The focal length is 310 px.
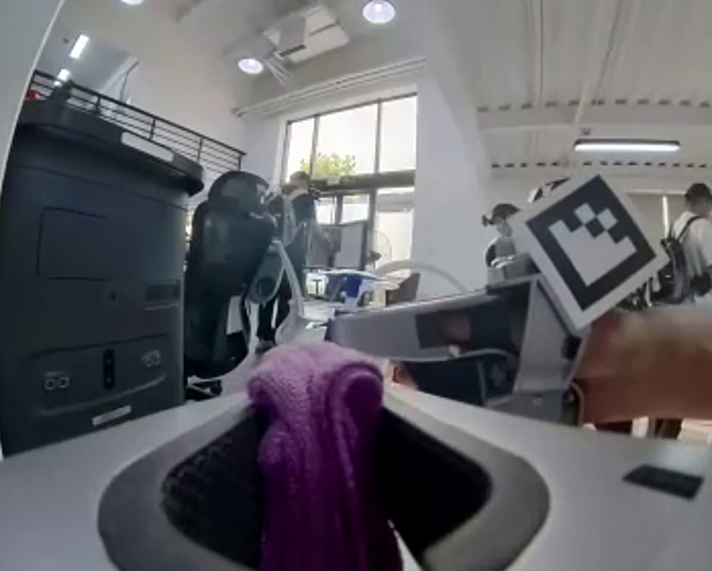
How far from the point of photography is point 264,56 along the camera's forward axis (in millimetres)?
4713

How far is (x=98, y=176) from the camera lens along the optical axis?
427mm

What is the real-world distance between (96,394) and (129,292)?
0.723 ft

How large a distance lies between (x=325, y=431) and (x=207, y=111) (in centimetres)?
697.6

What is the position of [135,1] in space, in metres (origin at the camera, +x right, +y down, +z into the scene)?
(-3.238, -4.271, 2.751)

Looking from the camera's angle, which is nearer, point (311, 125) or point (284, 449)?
point (284, 449)

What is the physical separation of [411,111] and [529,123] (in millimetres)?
2756

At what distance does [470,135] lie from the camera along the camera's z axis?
3.101m

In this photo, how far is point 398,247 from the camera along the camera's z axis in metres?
5.376

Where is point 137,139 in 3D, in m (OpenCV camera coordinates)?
(-0.395, -0.260, 0.438)

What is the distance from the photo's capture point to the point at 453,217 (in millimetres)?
4791

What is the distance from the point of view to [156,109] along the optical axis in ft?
14.501

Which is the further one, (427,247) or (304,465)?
(427,247)

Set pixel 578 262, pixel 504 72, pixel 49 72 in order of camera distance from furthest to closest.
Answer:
pixel 49 72
pixel 504 72
pixel 578 262

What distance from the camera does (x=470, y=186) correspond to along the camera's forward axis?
15.214ft

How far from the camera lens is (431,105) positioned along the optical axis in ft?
15.242

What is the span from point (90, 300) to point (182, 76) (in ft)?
21.043

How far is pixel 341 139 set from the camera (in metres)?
5.666

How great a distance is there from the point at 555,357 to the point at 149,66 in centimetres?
668.9

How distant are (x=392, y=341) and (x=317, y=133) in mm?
6539

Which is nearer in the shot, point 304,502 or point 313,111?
point 304,502

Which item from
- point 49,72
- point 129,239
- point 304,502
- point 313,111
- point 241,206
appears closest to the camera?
point 304,502

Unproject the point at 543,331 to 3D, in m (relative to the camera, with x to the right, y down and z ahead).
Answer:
(0.089, 0.023, 0.140)
